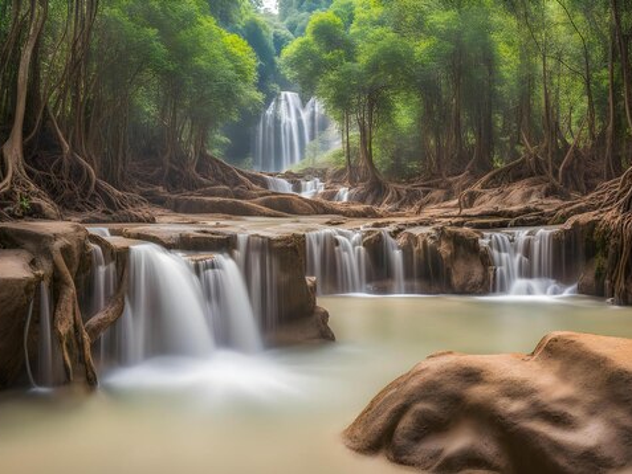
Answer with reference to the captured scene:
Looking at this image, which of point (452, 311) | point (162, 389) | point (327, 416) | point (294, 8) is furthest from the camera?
point (294, 8)

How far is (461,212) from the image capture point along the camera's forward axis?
1446 centimetres

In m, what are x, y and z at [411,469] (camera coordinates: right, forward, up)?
(0.48, 2.66, -1.16)

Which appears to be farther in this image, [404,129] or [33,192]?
[404,129]

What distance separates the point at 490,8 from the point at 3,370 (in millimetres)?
21332

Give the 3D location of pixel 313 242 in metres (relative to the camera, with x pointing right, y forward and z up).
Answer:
(-0.06, 11.03, -0.12)

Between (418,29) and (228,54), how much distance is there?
8.50 m

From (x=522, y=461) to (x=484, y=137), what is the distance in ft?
69.1

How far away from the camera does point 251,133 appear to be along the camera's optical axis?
129 ft

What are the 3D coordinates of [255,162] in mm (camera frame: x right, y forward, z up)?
(-4459, 38702, 5475)

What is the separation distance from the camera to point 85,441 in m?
3.52

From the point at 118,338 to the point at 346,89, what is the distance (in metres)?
18.9

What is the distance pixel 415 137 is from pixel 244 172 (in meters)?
9.22

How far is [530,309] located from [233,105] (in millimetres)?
17519

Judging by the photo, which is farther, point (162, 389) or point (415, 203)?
point (415, 203)

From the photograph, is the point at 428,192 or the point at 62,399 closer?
the point at 62,399

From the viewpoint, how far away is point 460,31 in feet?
66.6

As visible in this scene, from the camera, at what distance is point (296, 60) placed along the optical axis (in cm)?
2516

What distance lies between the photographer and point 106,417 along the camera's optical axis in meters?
3.96

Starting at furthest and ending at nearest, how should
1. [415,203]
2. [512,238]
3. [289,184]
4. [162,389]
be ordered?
[289,184] → [415,203] → [512,238] → [162,389]

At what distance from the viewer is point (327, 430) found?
3681 millimetres

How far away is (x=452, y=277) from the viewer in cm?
1053

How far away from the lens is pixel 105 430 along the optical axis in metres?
3.70
